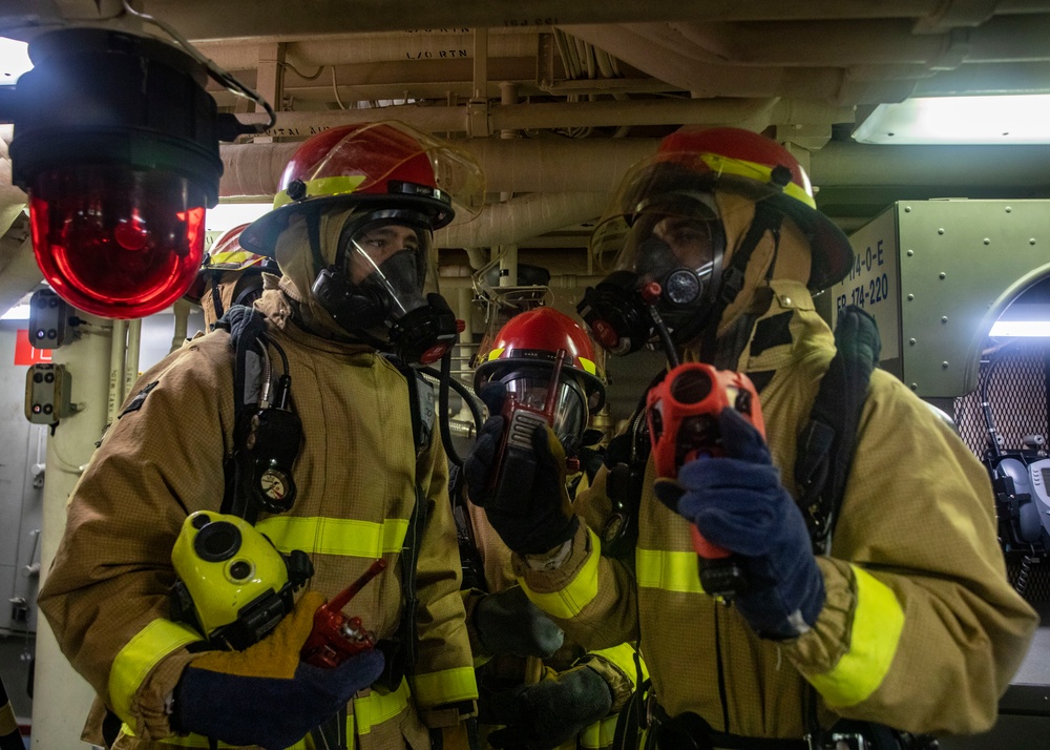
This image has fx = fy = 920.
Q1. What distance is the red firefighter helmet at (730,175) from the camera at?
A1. 141.2 centimeters

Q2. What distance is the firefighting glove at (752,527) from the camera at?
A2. 101.3 centimeters

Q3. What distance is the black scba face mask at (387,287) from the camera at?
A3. 158.0 centimeters

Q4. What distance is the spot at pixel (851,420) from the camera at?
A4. 121.2 centimeters

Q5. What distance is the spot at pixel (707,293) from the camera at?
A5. 139.4 centimeters

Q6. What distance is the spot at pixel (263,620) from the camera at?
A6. 126.1 centimeters

